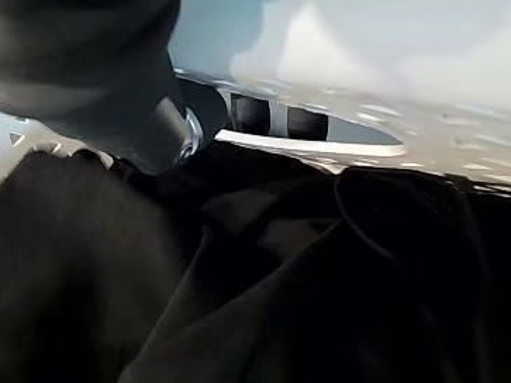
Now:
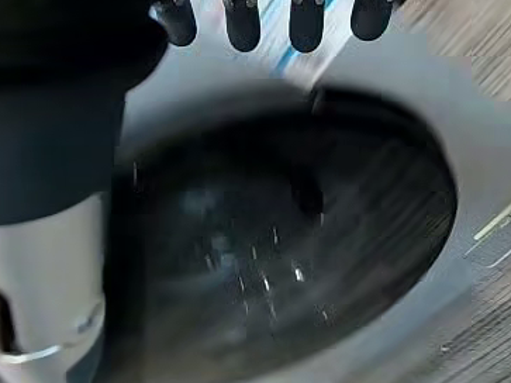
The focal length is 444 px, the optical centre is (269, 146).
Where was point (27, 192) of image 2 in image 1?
on the gripper
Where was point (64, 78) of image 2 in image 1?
on the gripper
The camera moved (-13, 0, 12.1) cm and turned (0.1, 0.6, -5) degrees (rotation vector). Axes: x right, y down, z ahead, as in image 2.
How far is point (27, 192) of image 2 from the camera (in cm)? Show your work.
In image 1: it moves with the camera, so can't triangulate
Depth ≈ 8.1 cm
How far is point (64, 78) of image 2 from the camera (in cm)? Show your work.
In image 1: it moves with the camera, so can't triangulate
Depth ≈ 6.1 cm
